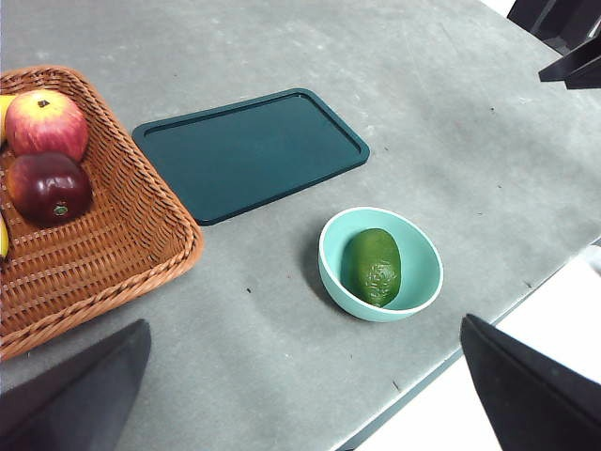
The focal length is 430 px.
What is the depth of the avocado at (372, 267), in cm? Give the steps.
Physical size ≈ 5.7 cm
Opposite edges: (341, 267), (400, 267)
Apparent size = 400 - 341 = 59 px
Depth = focal length × physical size / apparent size = 430 × 5.7 / 59 = 41.5 cm
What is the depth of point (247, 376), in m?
0.354
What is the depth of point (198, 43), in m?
0.642
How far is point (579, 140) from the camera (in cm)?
71.7
